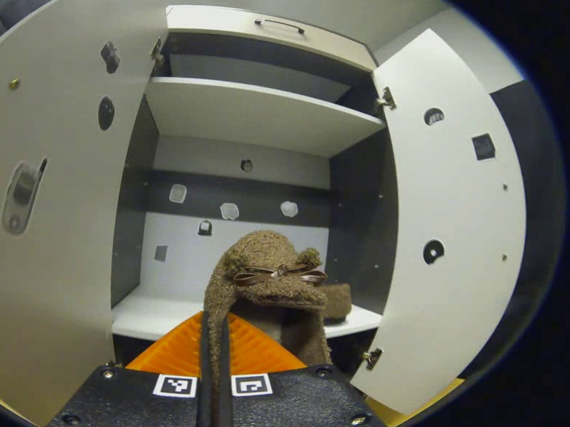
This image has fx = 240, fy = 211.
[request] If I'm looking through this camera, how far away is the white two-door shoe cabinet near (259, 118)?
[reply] 435 millimeters.
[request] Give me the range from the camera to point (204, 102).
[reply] Its depth is about 359 millimeters.
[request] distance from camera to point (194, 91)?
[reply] 323 millimeters from the camera.
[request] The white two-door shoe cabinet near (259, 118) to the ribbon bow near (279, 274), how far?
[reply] Roughly 394 millimeters.
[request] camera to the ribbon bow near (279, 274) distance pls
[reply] 142 millimeters from the camera.
